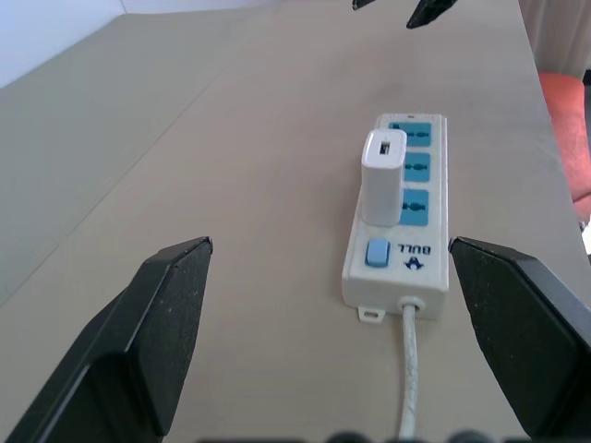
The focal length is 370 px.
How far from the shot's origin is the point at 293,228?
0.27 metres

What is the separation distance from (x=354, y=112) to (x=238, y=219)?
0.18 metres

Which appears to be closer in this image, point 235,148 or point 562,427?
point 562,427

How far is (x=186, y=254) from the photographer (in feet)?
0.28

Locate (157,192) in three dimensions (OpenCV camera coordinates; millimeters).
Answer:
(-120, -27, 315)

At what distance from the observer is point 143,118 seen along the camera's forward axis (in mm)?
405

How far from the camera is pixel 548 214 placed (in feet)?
0.85

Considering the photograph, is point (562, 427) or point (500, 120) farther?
point (500, 120)

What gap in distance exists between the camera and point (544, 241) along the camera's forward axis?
24.4 cm

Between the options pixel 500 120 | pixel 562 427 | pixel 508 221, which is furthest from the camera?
pixel 500 120

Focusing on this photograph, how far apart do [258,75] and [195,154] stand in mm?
170

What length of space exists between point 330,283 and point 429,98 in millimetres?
257

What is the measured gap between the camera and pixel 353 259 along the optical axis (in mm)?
210

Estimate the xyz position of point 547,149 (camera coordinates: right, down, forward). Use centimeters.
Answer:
(21.7, -6.4, 31.0)

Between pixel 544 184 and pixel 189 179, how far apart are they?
292 millimetres

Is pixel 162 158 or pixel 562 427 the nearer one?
pixel 562 427

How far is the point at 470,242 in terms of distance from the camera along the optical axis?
9.4 centimetres

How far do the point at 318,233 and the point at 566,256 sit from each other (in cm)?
16.4

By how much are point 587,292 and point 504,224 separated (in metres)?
0.06

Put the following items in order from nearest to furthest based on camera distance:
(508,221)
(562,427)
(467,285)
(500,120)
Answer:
(562,427), (467,285), (508,221), (500,120)

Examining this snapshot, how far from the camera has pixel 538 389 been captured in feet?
0.22

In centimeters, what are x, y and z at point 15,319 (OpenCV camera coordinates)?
(-18.5, 6.4, 23.7)

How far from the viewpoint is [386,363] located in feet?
0.65
